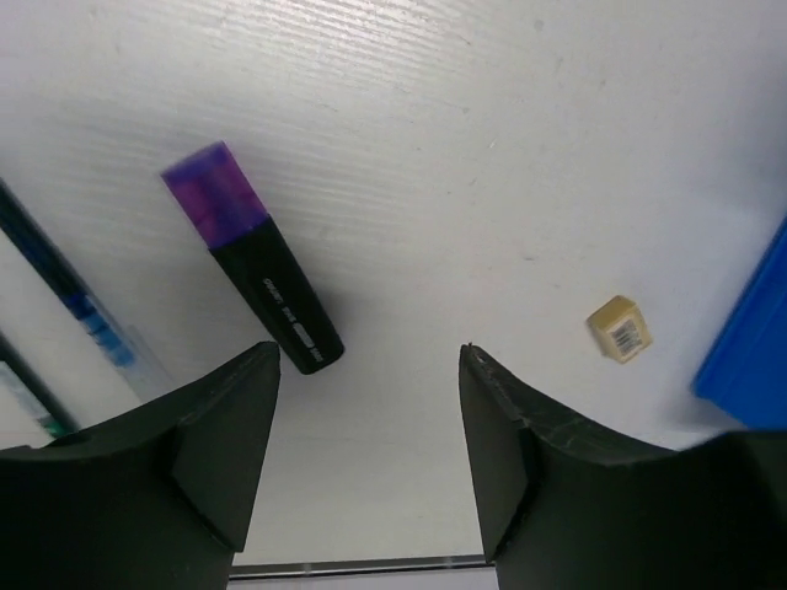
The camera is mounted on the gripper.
Between the blue tray @ (742, 375) and the purple marker @ (209, 184), the one that lies farther from the camera is the blue tray.
The physical width of the purple marker @ (209, 184) comes out to 1.0 inches.
A ruler laid along the purple marker @ (209, 184) would read about 4.1 inches.
